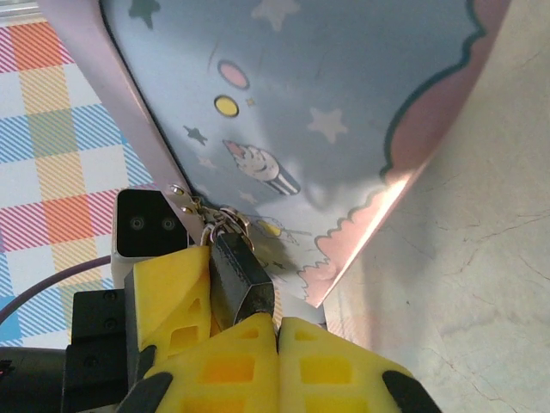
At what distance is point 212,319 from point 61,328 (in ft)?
2.360

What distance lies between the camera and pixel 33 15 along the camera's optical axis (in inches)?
25.74

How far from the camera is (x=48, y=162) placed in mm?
674

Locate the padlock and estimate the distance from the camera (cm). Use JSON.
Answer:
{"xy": [243, 277], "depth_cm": 10.1}

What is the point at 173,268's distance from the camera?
0.124m

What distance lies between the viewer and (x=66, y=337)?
2.228ft

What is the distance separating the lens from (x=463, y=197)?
0.550ft

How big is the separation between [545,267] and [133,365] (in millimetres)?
158

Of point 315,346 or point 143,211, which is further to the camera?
point 143,211

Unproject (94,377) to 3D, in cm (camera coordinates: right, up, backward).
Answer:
(-7.9, -7.6, -15.0)

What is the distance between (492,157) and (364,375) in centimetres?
12.4

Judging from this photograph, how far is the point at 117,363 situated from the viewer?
156mm

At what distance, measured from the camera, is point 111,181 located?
681 mm

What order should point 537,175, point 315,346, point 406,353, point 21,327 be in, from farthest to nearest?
point 21,327
point 406,353
point 537,175
point 315,346

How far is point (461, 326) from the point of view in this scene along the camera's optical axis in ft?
0.625

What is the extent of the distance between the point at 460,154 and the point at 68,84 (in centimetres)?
74.7

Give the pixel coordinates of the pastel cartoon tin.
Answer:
(344, 113)

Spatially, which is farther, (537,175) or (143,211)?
(143,211)

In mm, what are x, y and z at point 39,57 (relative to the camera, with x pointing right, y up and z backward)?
(-464, 301, -669)
